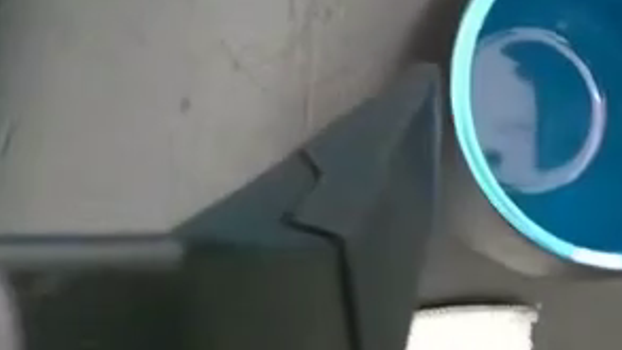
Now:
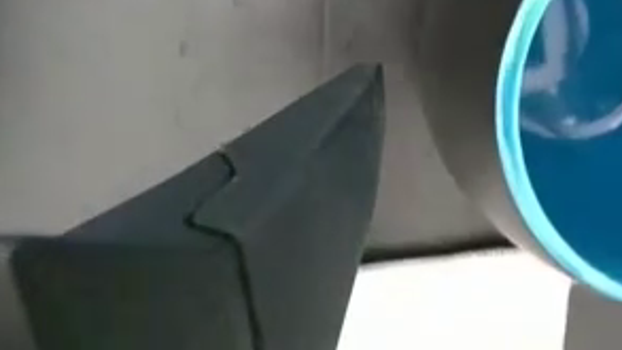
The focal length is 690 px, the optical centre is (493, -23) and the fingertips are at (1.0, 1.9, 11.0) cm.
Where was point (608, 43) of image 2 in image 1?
[562, 110]
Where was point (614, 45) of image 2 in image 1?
[569, 115]
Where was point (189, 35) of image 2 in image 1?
[190, 93]
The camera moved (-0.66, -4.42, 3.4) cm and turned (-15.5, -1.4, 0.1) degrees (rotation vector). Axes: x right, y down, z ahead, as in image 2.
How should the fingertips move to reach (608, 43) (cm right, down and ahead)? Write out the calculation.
Same point in image 1: (562, 110)
Lens distortion: small
Without the rotation = (562, 110) rotated by (15.5, 1.4, -0.1) degrees = (578, -78)
Disparity in y = -78 - 43 = -121 px
Pixels from centre = -78 - (-23) = -55 px
Depth = (focal length * move down - pixels from centre * move ahead) / disparity = (690 * (-4.42) - (-55) * 3.4) / (-121) = (-3049.8 - (-187)) / (-121) = -2862.8 / (-121) = 23.7 cm
Right of the camera = (x - centre x) * depth / focal length = (608 - 493) * 23.7 / 690 = 4.0 cm
Down from the camera = (y - centre y) * depth / focal length = (43 - (-23)) * 23.7 / 690 = 2.3 cm
Offset = (right, down, depth) - fingertips = (4.0, 2.3, 23.7) - (1.0, 1.9, 11.0) = (3.0, 0.4, 12.7) cm
Between the fingers? no
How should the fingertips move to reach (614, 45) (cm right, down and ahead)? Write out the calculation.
Same point in image 1: (569, 115)
Lens distortion: small
Without the rotation = (569, 115) rotated by (15.5, 1.4, -0.1) degrees = (585, -74)
Disparity in y = -74 - 45 = -119 px
Pixels from centre = -74 - (-23) = -51 px
Depth = (focal length * move down - pixels from centre * move ahead) / disparity = (690 * (-4.42) - (-51) * 3.4) / (-119) = (-3049.8 - (-173.4)) / (-119) = -2876.4 / (-119) = 24.2 cm
Right of the camera = (x - centre x) * depth / focal length = (614 - 493) * 24.2 / 690 = 4.2 cm
Down from the camera = (y - centre y) * depth / focal length = (45 - (-23)) * 24.2 / 690 = 2.4 cm
Offset = (right, down, depth) - fingertips = (4.2, 2.4, 24.2) - (1.0, 1.9, 11.0) = (3.2, 0.5, 13.2) cm
Between the fingers? no
